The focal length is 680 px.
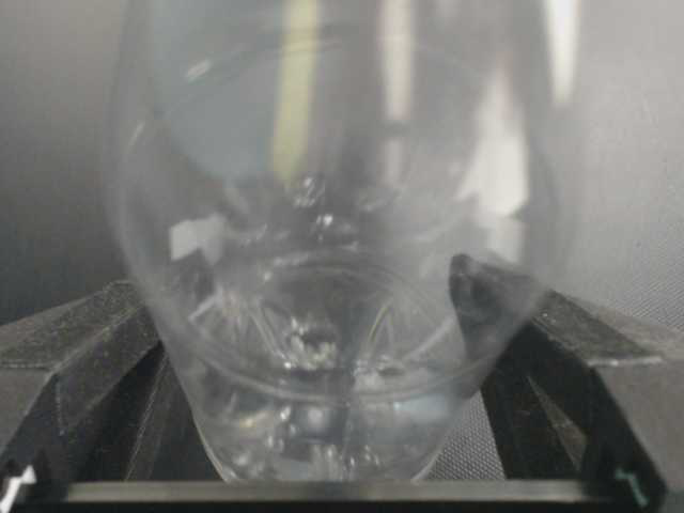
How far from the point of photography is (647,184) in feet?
0.629

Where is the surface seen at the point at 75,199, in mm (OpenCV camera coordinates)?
(-68, -14, 182)

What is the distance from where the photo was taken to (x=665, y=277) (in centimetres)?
17.7

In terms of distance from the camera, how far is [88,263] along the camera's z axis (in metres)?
0.172

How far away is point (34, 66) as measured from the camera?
20.3 centimetres

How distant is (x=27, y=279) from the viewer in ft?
0.554

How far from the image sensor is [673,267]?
17.8 centimetres

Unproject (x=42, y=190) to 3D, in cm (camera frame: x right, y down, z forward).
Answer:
(-7.7, -1.6, 18.2)

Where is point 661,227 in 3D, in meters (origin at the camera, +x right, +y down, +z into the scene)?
(0.090, -0.007, 0.184)

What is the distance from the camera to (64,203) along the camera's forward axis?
0.593ft

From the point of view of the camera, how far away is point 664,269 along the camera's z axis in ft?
0.585

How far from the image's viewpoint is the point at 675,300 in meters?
0.174
